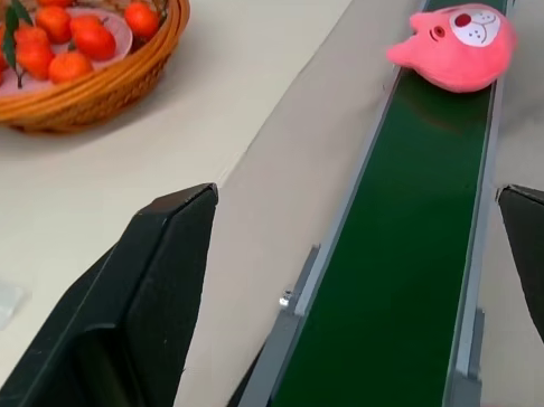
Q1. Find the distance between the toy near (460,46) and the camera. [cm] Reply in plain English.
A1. 35.5 centimetres or so.

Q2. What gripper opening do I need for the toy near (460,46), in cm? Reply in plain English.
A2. I'd put it at 9.2 centimetres.

